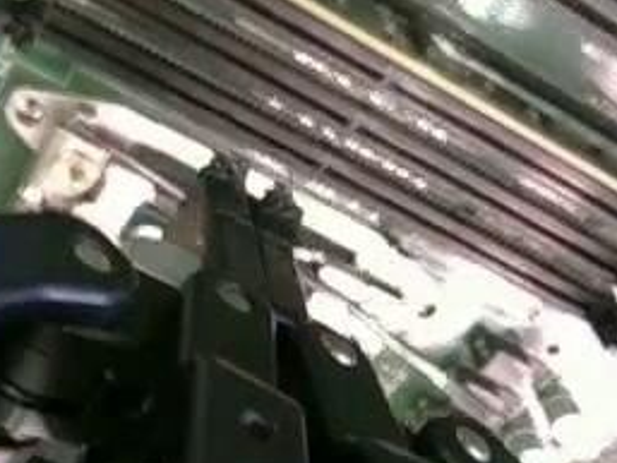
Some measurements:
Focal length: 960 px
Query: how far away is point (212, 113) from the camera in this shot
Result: 18.0 cm
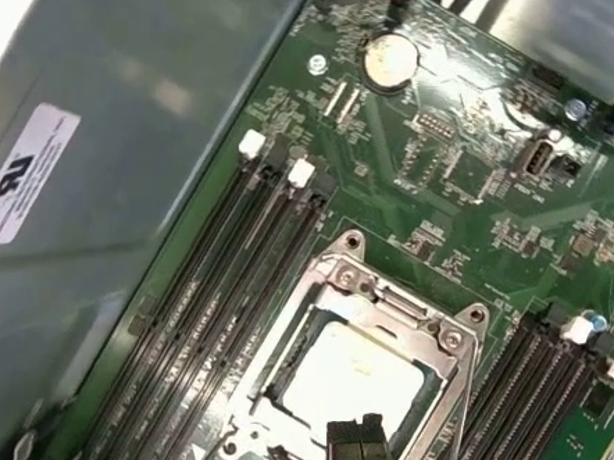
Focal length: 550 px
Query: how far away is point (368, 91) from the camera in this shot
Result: 21.2 cm
